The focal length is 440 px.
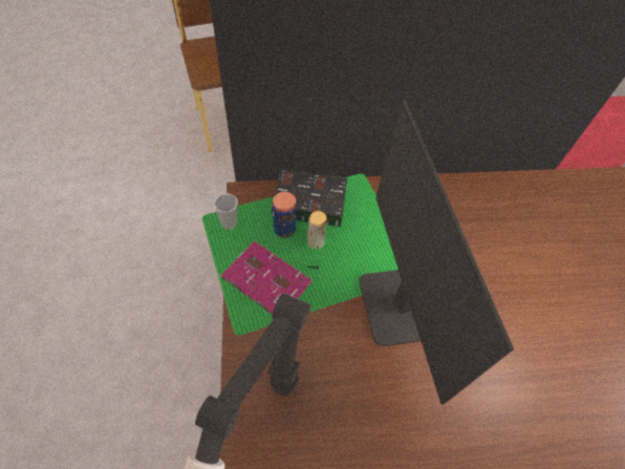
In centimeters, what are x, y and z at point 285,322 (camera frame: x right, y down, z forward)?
(-4.9, 16.3, 81.4)

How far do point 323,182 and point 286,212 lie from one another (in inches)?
9.05

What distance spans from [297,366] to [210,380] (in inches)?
36.32

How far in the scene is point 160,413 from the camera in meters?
1.718

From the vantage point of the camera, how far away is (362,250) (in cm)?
135.7

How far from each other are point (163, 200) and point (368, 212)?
4.266 ft

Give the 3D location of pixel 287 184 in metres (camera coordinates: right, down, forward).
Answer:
(-0.080, -0.165, 1.412)

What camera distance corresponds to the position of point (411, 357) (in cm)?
118.1

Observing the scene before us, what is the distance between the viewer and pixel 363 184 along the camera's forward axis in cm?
150.6

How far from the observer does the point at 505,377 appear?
1.166m

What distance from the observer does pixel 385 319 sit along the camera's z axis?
122.5 cm

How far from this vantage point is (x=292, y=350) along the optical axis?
925 millimetres

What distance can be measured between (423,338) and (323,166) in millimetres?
1082

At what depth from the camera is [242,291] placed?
1.249m

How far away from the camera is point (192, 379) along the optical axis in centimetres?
179.7

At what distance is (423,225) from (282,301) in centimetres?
36.6

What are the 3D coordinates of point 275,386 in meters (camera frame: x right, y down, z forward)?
(-0.092, 0.374, 1.086)
